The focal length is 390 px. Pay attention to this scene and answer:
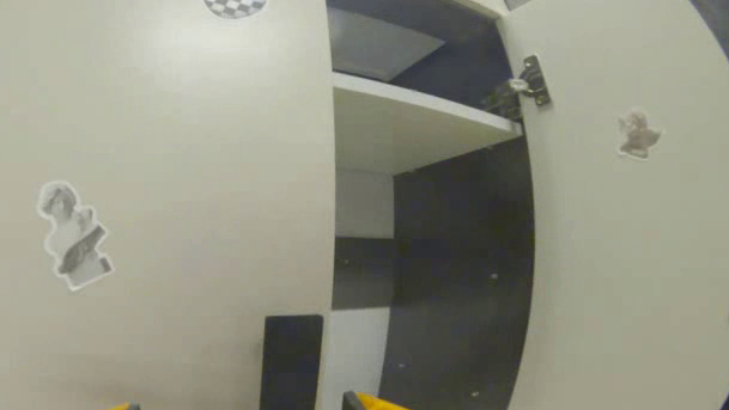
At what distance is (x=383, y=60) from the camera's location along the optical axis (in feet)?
1.789

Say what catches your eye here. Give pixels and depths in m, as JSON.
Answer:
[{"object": "shelf", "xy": [412, 120], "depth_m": 0.368}]

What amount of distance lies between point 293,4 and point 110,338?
286mm

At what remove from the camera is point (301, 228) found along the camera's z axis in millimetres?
220

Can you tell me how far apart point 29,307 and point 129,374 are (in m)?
0.070

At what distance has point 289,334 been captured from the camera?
17.0 centimetres

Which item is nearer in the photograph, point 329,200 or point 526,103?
point 329,200

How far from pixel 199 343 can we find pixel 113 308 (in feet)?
0.170

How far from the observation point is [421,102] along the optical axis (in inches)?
13.05

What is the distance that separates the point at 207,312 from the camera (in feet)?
0.606

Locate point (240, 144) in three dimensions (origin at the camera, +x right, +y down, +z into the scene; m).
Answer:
(-0.071, -0.041, 0.210)

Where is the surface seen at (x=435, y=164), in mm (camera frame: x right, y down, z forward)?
(105, -66, 551)

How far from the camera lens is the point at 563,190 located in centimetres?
35.5

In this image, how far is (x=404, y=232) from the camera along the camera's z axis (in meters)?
0.601

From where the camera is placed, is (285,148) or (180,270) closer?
(180,270)

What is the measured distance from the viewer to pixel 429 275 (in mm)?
541

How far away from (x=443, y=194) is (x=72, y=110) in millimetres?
461

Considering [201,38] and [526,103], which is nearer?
[201,38]
